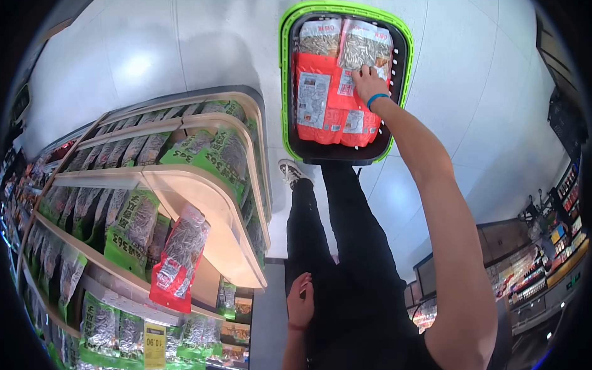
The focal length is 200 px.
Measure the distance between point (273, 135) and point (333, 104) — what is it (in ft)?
2.138

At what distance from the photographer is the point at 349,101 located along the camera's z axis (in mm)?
552

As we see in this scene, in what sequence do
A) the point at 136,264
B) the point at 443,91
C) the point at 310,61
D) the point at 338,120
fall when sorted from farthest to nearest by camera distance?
the point at 443,91 > the point at 338,120 > the point at 310,61 > the point at 136,264

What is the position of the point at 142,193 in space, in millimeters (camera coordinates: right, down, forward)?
(-432, 22, 421)

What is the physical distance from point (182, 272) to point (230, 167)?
0.328 m

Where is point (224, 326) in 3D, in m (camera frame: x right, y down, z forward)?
(-0.876, 1.718, 1.784)

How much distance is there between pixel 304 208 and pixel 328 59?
0.679 m

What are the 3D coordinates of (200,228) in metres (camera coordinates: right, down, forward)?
(-0.275, 0.125, 0.506)

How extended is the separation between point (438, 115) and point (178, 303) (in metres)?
1.461

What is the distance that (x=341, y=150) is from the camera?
2.248ft

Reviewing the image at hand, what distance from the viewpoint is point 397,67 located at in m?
0.447

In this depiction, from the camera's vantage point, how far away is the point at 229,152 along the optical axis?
0.550 m

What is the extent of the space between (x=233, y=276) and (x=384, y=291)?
881 millimetres

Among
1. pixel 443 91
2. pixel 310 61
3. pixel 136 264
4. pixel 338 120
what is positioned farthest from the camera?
pixel 443 91

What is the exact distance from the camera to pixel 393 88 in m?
0.505

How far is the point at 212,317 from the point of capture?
0.745m

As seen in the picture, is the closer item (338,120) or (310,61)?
(310,61)

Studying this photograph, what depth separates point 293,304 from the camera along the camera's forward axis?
419 mm

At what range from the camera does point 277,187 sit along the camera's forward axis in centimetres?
141.8

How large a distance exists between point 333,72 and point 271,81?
48.5 cm

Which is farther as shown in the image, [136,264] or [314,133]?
[314,133]

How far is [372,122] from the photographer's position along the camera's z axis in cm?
61.1
